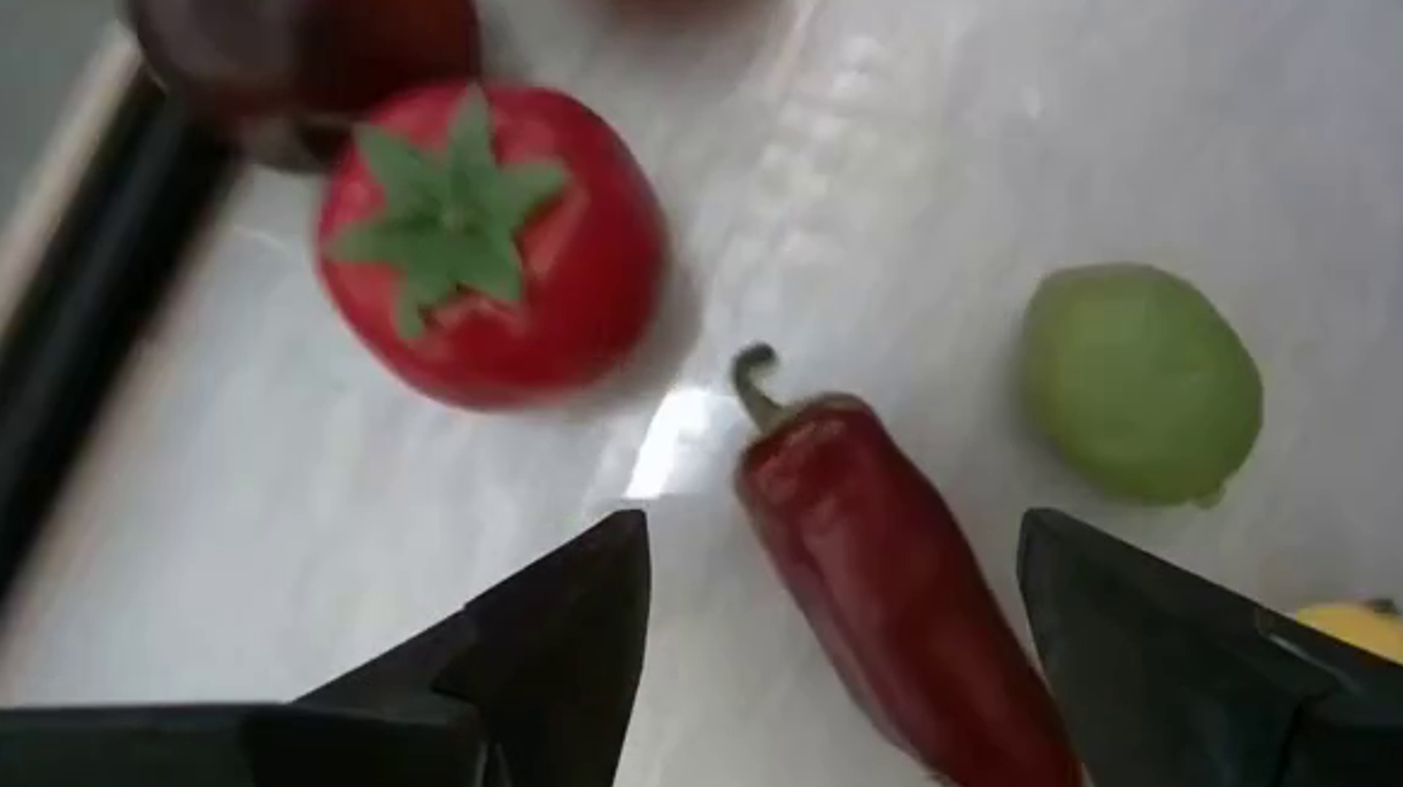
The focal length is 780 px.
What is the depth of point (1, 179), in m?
0.20
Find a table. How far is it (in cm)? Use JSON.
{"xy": [1336, 167], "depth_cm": 20.7}
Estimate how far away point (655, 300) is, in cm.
16.7
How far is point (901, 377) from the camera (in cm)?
20.3
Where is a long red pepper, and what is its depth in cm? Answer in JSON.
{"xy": [889, 573], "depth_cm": 16.8}
